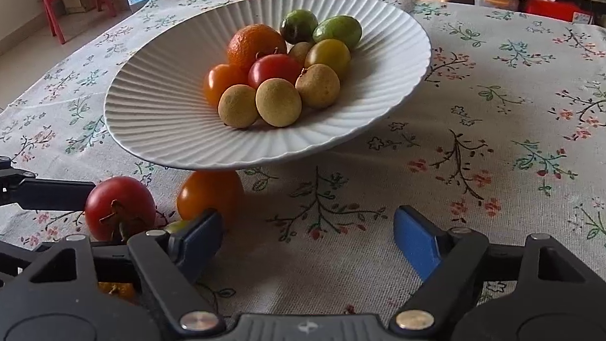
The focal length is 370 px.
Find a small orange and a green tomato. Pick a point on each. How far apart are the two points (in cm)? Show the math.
Small orange: at (255, 40), depth ≈ 18.3 cm
Green tomato: at (343, 27), depth ≈ 18.2 cm
Difference across the image ≈ 4.5 cm
Depth difference = 18.3 − 18.2 = 0.1 cm
Distance = √(difference across the image² + depth difference²) = √(4.5² + 0.1²) = 4.5 cm
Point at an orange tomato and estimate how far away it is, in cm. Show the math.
Position in the image: (206, 189)
Edges: (179, 190), (242, 201)
Size in pixels = √((242 − 179)² + (201 − 190)²) = 64 px
Physical size ≈ 2.4 cm
Distance = focal length × physical size / size in pixels = 370 × 2.4 / 64 = 13.9 cm
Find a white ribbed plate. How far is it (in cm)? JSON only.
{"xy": [157, 113], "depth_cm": 16.6}
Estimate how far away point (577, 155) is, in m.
0.132
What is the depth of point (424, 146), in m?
0.153
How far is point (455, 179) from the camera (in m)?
0.137
